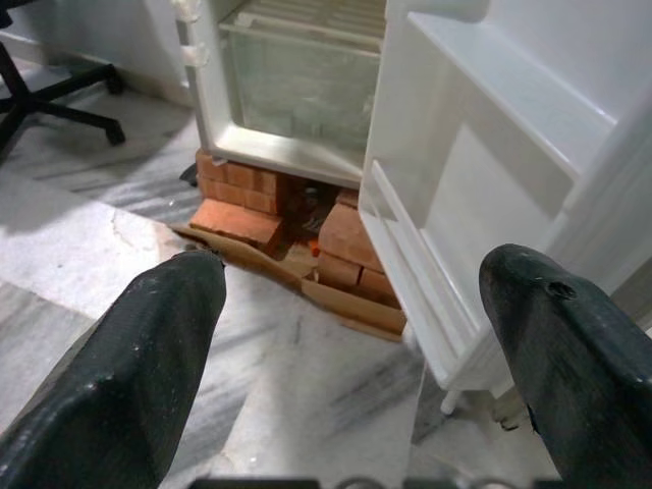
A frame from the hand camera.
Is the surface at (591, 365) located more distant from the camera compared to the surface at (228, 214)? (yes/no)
No
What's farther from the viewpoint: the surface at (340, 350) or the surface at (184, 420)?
The surface at (340, 350)
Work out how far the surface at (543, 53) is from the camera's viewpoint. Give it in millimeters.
Around 359 mm
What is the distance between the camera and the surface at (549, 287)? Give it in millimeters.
Around 75 mm
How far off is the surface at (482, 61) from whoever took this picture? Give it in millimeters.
Around 386 mm
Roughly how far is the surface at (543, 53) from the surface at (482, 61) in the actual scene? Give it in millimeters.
Around 52 mm
